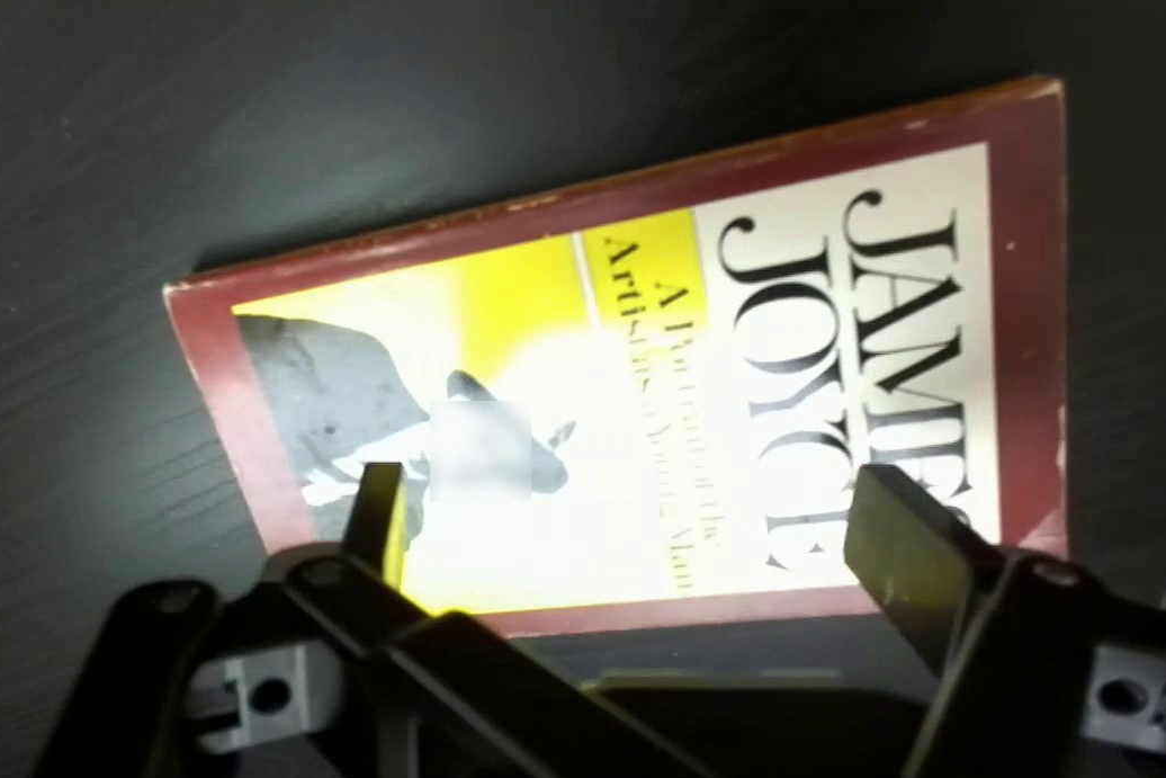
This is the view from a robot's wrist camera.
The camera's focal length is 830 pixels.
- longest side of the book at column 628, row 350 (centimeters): 18.8
